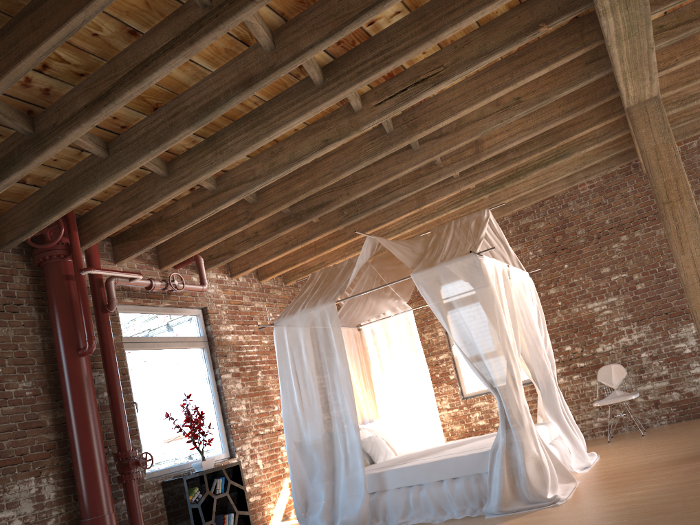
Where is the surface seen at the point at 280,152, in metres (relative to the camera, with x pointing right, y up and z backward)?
(-0.61, 0.96, -5.44)

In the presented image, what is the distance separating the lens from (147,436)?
19.9 feet

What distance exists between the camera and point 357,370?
24.0 ft

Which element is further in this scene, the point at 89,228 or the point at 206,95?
the point at 89,228

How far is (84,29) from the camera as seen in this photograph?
3659 millimetres

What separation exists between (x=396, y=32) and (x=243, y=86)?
111cm

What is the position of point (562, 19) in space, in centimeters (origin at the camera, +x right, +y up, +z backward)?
(148, 170, -435)

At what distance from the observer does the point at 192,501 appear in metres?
5.77

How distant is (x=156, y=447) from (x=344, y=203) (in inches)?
124

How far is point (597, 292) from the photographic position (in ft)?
25.8

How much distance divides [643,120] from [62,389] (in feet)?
18.3

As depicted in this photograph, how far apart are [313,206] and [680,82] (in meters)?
3.89

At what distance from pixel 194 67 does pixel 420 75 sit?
1705mm

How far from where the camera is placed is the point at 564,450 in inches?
235

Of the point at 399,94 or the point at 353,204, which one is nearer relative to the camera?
the point at 399,94

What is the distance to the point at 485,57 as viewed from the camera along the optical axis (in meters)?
4.59

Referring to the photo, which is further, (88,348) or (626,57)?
(88,348)

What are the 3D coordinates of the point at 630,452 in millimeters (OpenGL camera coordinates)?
(2882, -1944, -5950)

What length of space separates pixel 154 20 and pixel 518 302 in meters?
4.01

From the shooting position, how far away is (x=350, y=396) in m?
5.49

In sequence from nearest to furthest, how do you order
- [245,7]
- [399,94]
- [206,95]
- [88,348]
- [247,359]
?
1. [245,7]
2. [206,95]
3. [399,94]
4. [88,348]
5. [247,359]

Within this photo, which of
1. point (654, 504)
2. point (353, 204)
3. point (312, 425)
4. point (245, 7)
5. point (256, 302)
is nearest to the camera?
point (245, 7)

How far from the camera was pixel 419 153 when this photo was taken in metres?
6.08
